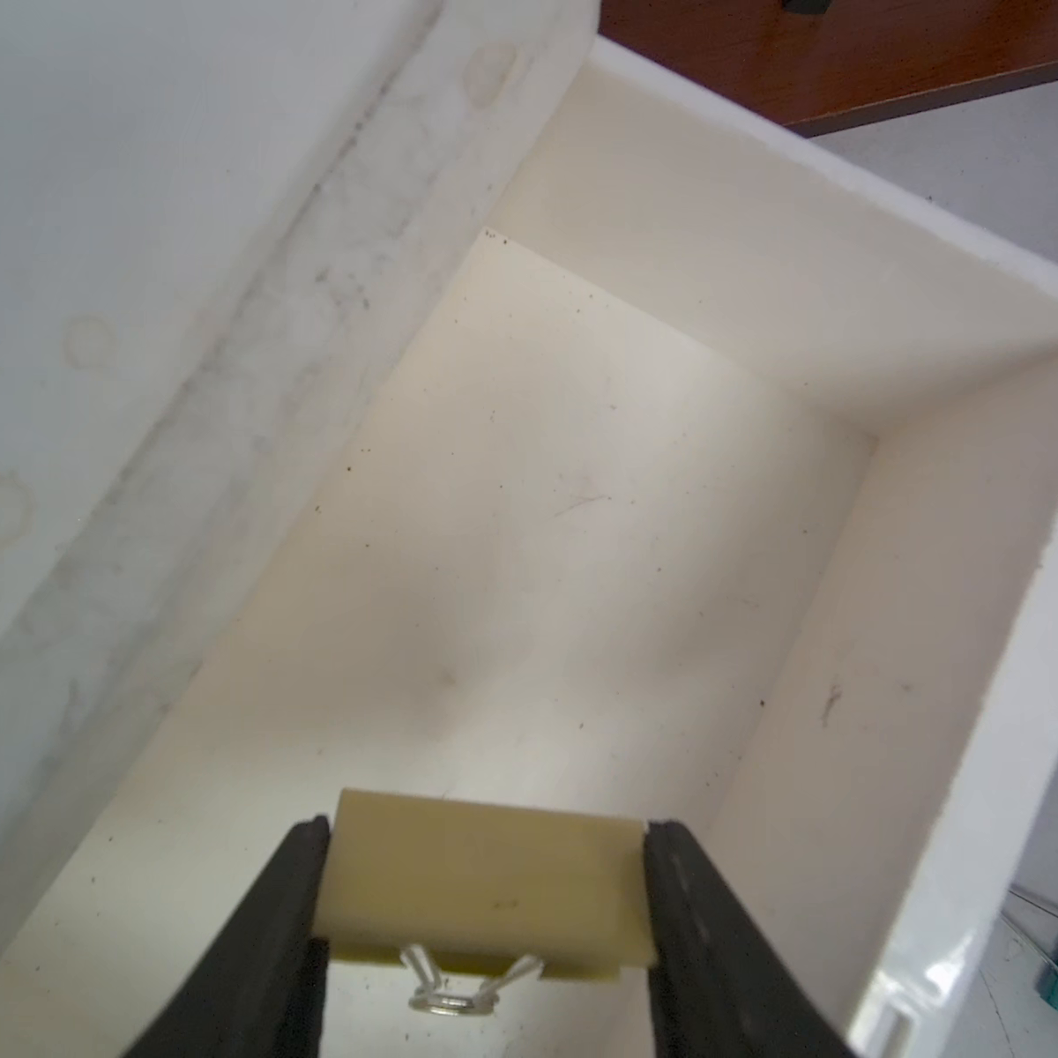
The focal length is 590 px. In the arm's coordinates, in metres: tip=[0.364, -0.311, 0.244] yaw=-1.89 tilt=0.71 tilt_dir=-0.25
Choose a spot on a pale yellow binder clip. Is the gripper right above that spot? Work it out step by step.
Pale yellow binder clip: at (482, 880)
Going straight down, the gripper lands at: (500, 856)
Offset right in the image ~ -0.001 m
Offset up in the image ~ 0.001 m
Image right, in the arm's axes = (cos(yaw), sin(yaw)) = (cos(-1.89), sin(-1.89)) = (-0.314, -0.949)
Image up, in the arm's axes = (-sin(yaw), cos(yaw)) = (0.949, -0.314)
Move = offset right * image right + offset up * image up = -0.001 * (-0.314, -0.949) + 0.001 * (0.949, -0.314) = (0.001, 0.001) m
New position = tip + move = (0.364, -0.311) + (0.001, 0.001) = (0.365, -0.310) m
Distance to move = sqrt(0.001**2 + 0.001**2) = 0.001 m
Lined up (within 0.02 m)? 0.001 < 0.02, so yes
